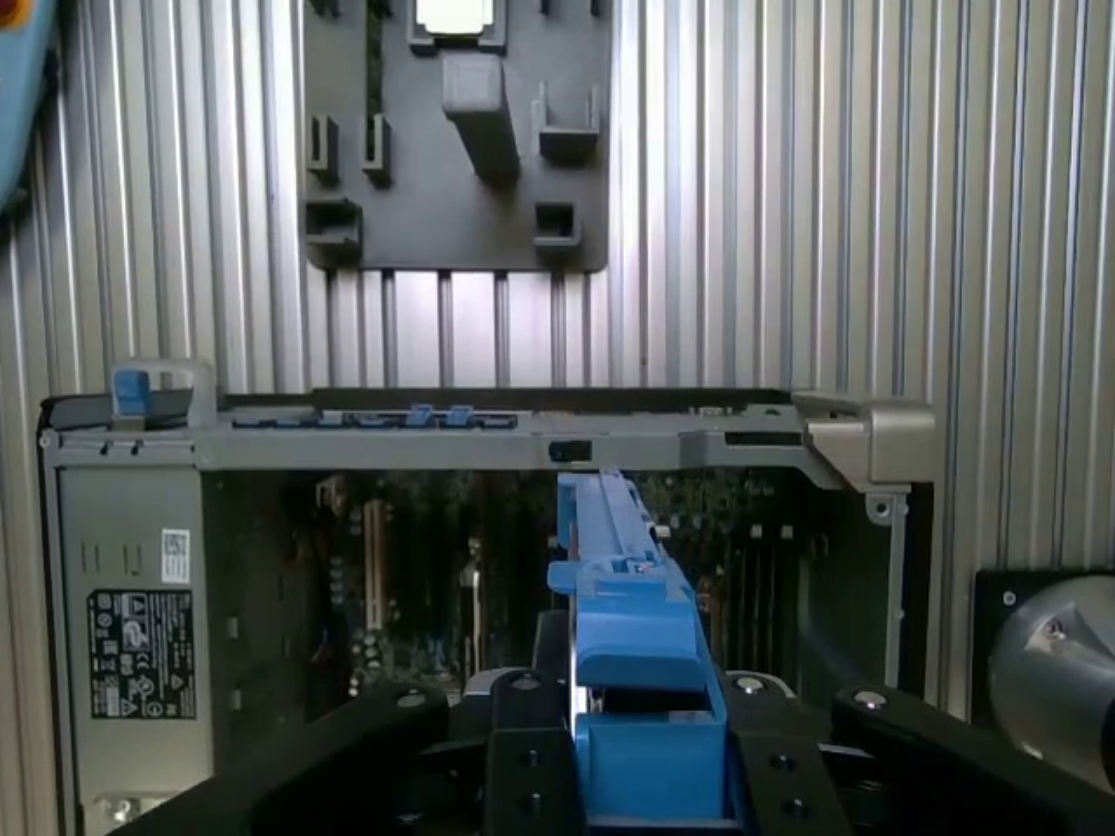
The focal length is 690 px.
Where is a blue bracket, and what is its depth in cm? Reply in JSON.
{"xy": [655, 767], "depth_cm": 9.8}
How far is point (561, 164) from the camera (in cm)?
46.7
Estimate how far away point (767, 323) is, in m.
0.480
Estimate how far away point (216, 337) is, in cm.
47.7
